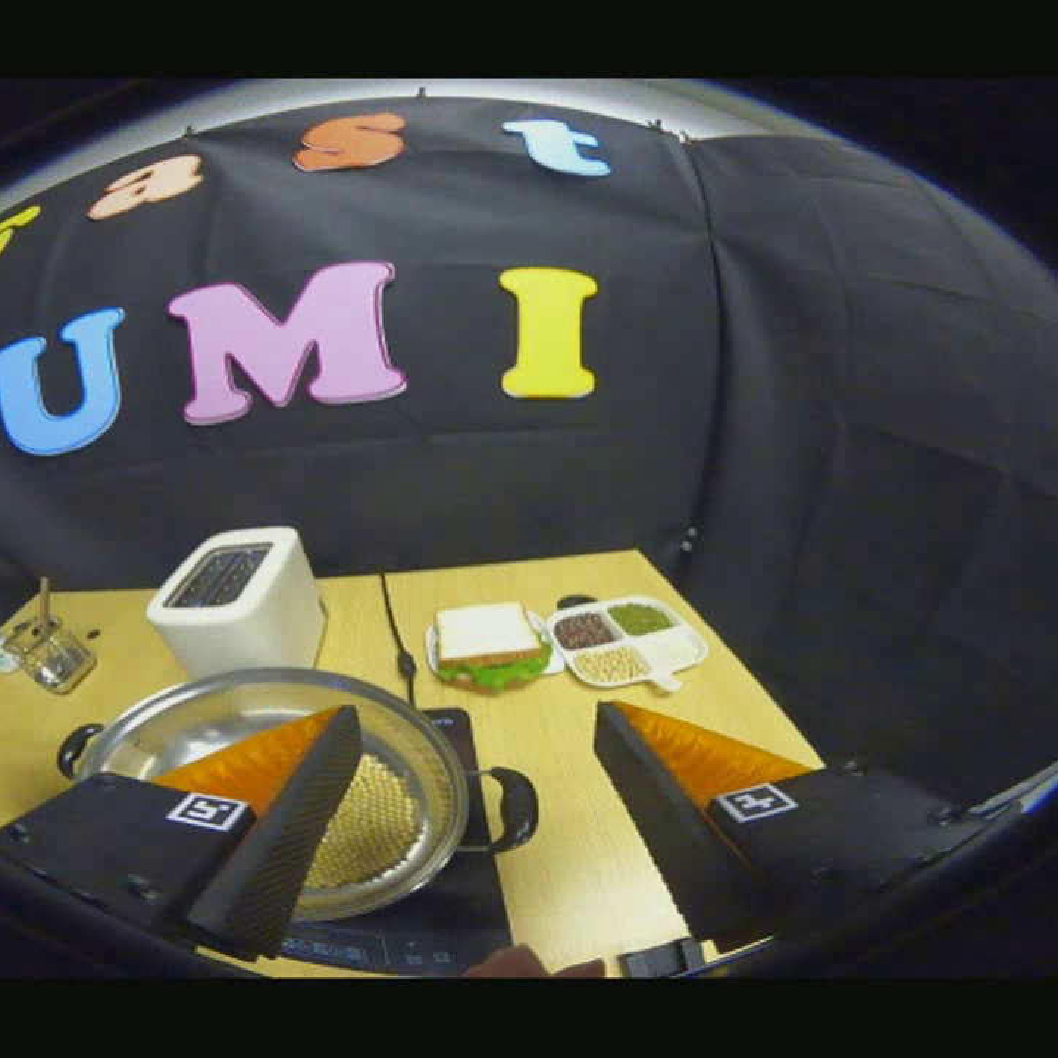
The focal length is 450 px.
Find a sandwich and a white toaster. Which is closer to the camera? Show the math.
Sandwich: at (491, 648), depth ≈ 39.9 cm
White toaster: at (237, 612), depth ≈ 32.8 cm
Compare the depths: 32.8 < 39.9
Closer to the camera: white toaster
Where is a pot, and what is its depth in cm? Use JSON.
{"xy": [204, 714], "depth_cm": 29.5}
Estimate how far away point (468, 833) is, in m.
0.241
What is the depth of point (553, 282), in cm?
48.5
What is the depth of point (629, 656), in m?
0.432
